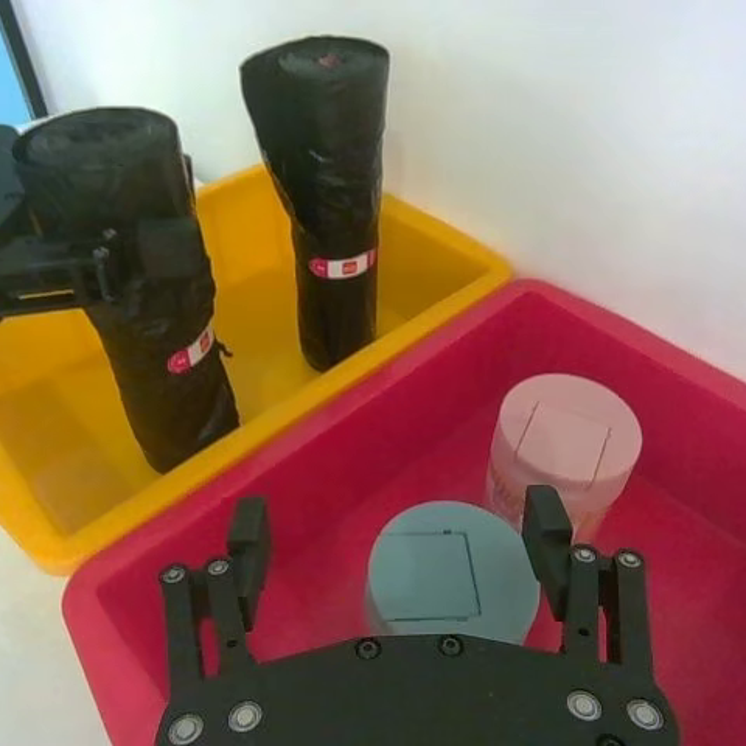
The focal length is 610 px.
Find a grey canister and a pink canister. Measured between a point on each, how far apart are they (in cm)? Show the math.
Grey canister: pixel (440, 568), depth ≈ 17.5 cm
Pink canister: pixel (564, 443), depth ≈ 20.9 cm
Difference in the image plane ≈ 5.6 cm
Depth difference = 20.9 − 17.5 = 3.4 cm
Distance = √(difference in the image plane² + depth difference²) = √(5.6² + 3.4²) = 6.6 cm
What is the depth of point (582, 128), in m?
0.252
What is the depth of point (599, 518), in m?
0.223
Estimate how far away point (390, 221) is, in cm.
34.4
